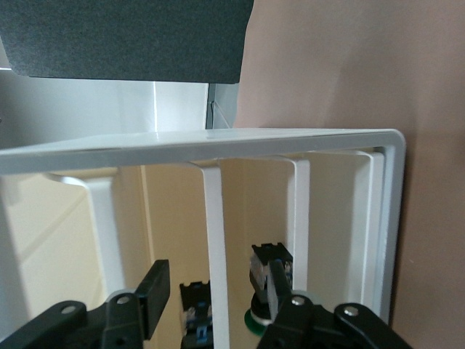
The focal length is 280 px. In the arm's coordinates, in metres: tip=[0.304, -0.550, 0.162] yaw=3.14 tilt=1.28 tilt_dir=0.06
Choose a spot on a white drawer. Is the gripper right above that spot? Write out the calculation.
White drawer: pixel (216, 240)
Where the gripper would land: (432, 246)
Gap right in the image ≈ -0.034 m
Gap up in the image ≈ 0.014 m
Image right, in the arm's axes = (cos(yaw), sin(yaw)) = (cos(3.14), sin(3.14)) = (-1.000, 0.002)
Image up, in the arm's axes = (-sin(yaw), cos(yaw)) = (-0.002, -1.000)
Move = gap right × image right + gap up × image up = -0.034 × (-1.000, 0.002) + 0.014 × (-0.002, -1.000) = (0.034, -0.014) m
Target = tip + move = (0.304, -0.550) + (0.034, -0.014) = (0.338, -0.564) m
Length of the move = √(0.034² + (-0.014)²) = 0.037 m
Lined up (within 0.02 m)? 0.037 ≥ 0.02, so no
